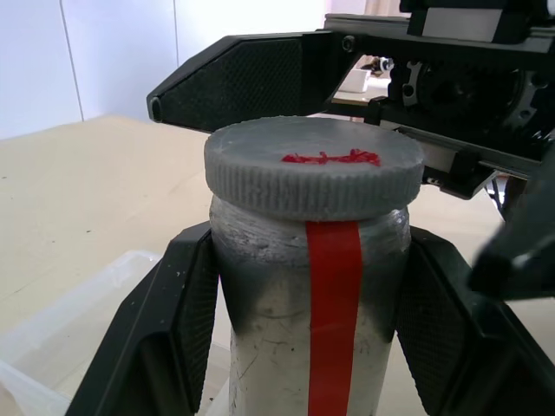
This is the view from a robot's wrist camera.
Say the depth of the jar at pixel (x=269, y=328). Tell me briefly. From where the picture was taken, the jar at pixel (x=269, y=328) is about 7.5cm away.
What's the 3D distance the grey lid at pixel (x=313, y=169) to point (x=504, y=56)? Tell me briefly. Going straight from the grey lid at pixel (x=313, y=169) to point (x=504, y=56) covers 6.7cm.
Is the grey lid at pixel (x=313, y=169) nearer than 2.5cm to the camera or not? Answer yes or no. no
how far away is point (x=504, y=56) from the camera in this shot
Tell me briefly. Along the camera's viewing axis, point (x=504, y=56) is 8.7cm out.
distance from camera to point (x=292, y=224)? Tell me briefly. The depth of point (x=292, y=224) is 6.5cm.
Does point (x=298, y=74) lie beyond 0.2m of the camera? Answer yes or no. no
